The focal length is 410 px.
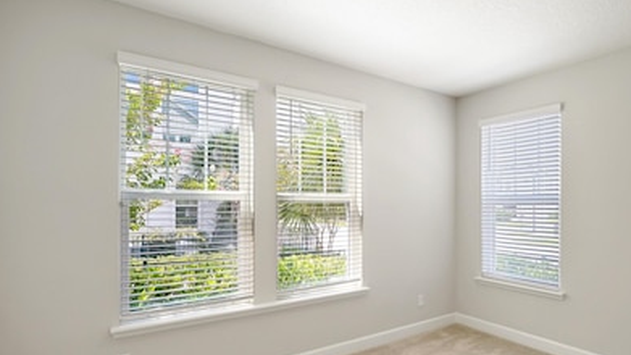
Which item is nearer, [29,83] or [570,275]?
[29,83]

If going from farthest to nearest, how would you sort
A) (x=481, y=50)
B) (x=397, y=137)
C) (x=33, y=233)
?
(x=397, y=137)
(x=481, y=50)
(x=33, y=233)

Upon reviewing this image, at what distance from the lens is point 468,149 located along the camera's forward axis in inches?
168

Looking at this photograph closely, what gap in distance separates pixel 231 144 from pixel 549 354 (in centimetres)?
319

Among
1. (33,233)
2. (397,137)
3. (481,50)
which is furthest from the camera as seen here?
(397,137)

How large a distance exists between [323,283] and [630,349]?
2.47 metres

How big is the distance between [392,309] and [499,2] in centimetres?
278

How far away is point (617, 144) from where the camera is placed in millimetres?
2938

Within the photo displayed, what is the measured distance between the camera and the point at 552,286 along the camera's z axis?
11.0 feet

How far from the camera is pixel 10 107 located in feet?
8.31

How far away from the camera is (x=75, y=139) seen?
8.73 ft

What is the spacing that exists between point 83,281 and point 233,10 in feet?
6.17

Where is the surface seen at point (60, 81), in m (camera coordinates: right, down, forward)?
(-1.42, -0.54, 2.65)

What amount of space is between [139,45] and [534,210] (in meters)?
3.40

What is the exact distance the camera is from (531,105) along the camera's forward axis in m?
3.60

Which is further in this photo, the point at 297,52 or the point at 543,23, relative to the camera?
the point at 297,52

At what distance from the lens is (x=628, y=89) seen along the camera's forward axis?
2.88 meters

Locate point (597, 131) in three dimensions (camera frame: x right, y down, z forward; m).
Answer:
(2.31, -0.38, 3.07)

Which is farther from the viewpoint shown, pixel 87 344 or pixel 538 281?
pixel 538 281

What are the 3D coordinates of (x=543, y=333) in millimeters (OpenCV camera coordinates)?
(2055, 1404, 3387)

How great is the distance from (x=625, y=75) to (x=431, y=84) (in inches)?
66.9

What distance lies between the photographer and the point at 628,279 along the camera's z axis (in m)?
2.81

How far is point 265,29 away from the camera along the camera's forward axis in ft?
10.1
